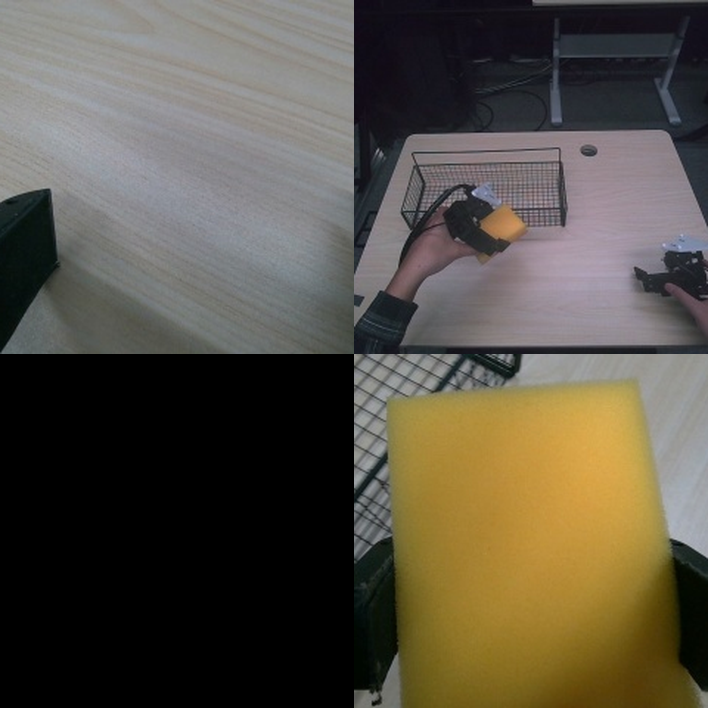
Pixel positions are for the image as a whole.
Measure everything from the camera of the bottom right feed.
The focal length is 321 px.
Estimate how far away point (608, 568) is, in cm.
7.7
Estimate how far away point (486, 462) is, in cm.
8.0
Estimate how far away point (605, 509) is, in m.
0.079
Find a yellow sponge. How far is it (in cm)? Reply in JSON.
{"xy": [525, 537], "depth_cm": 7.7}
